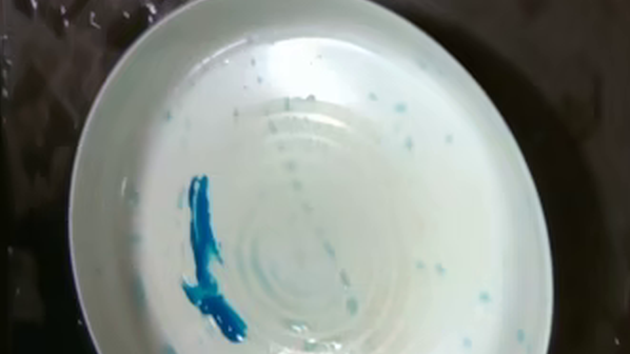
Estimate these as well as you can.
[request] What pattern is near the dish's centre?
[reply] There are faint concentric rings near the centre of the dish.
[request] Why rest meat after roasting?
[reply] Resting helps the meat keep more of its juices when it is cut.
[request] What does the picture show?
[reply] A pale round dish with a thick blue smear and small spots on it sits on a dark surface.
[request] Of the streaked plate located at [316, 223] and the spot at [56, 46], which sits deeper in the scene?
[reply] The spot at [56, 46]
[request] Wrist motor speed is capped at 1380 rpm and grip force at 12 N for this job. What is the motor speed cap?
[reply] The wrist motor speed is capped at 1380 rpm.
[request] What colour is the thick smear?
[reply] Bright blue
